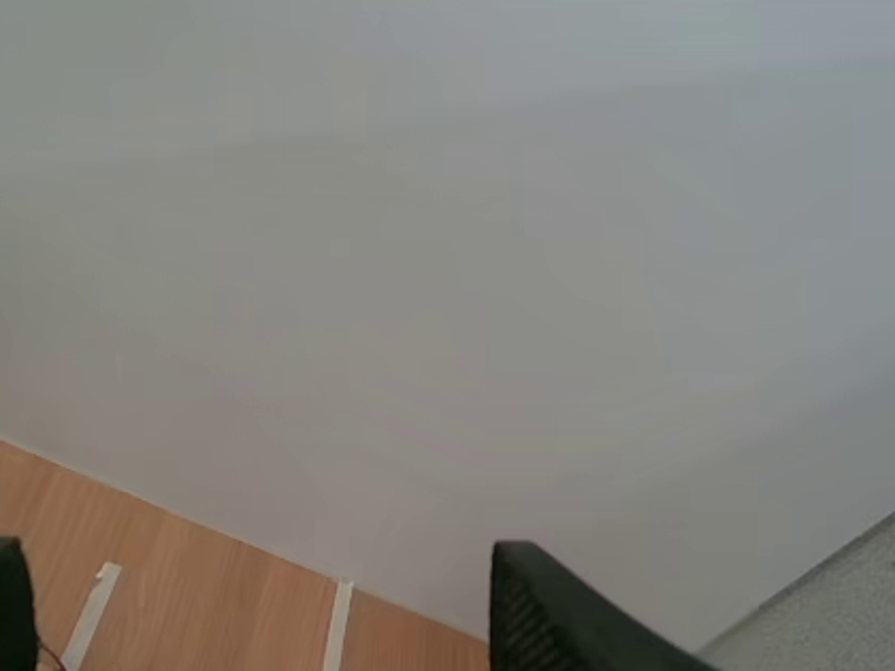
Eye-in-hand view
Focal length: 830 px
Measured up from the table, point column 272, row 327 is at 19 cm.
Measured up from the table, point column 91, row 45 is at 30 cm.
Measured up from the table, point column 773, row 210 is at 38 cm.
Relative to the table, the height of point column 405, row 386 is 19 cm.
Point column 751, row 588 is 15 cm above the table.
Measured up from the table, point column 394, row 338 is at 22 cm.
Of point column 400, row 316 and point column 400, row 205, point column 400, row 205 is higher.
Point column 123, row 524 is 0 cm above the table.
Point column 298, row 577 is 0 cm above the table.
